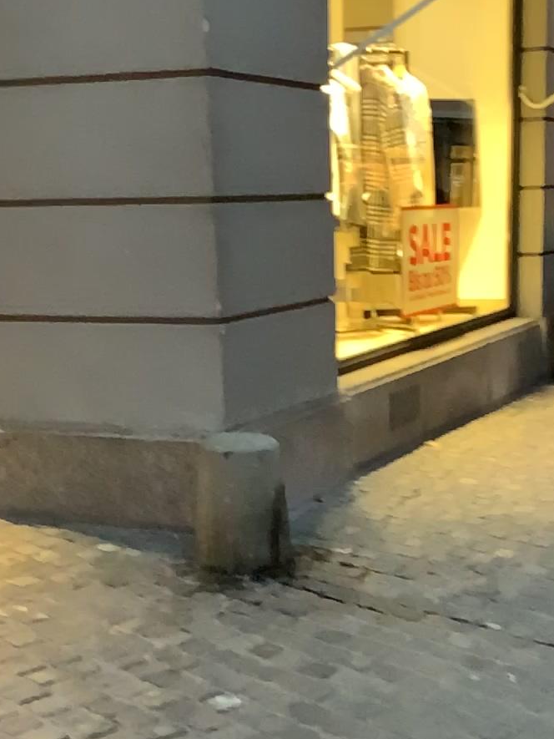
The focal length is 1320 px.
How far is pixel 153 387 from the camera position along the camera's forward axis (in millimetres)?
4802

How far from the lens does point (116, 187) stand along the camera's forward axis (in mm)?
4720

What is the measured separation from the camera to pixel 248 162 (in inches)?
189

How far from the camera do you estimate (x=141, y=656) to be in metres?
3.63

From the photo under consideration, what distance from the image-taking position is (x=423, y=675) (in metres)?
3.48

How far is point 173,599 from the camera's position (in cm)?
410

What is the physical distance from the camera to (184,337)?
475 cm

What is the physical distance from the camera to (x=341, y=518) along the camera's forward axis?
4.93 metres
